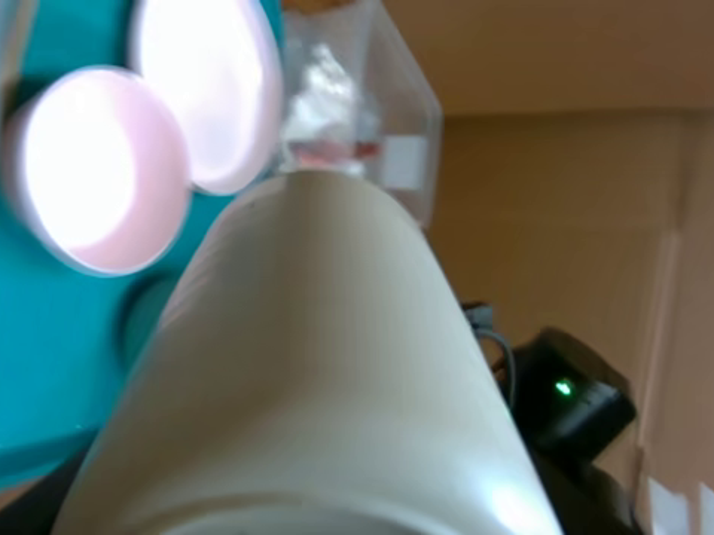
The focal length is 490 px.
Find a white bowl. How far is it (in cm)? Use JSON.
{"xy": [95, 146], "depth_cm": 30.9}
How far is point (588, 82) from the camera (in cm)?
75.4
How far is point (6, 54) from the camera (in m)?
0.269
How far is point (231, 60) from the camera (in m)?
0.429
